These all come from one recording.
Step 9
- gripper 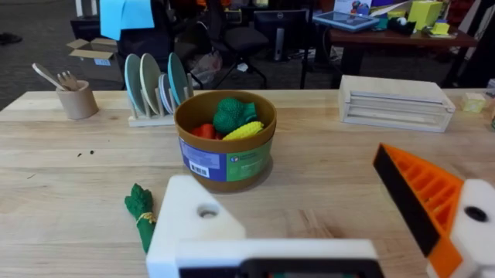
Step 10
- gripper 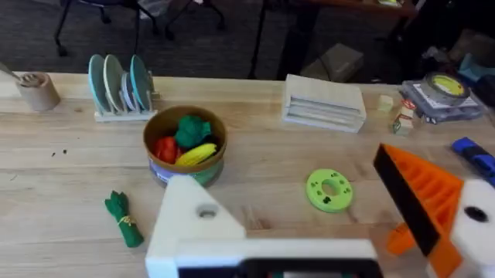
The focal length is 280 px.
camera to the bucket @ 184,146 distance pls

about 489 mm

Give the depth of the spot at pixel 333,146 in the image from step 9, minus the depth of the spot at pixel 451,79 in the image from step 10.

-277 mm

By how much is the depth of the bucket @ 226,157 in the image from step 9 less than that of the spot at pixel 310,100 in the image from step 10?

302 mm

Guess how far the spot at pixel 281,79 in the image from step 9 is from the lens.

about 2885 mm

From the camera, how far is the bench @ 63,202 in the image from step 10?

about 474 mm

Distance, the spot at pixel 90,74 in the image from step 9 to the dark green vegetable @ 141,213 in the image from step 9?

about 2998 mm

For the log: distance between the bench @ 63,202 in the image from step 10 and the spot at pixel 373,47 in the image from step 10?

about 2903 mm

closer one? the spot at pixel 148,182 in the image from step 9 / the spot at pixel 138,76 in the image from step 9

the spot at pixel 148,182 in the image from step 9

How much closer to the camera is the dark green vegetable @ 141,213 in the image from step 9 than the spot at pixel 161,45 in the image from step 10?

1947 mm

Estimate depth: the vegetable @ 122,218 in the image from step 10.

about 447 mm

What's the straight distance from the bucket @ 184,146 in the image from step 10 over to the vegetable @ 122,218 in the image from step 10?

about 150 mm

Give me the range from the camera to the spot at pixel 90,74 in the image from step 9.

about 2855 mm

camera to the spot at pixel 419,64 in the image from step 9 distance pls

about 3184 mm

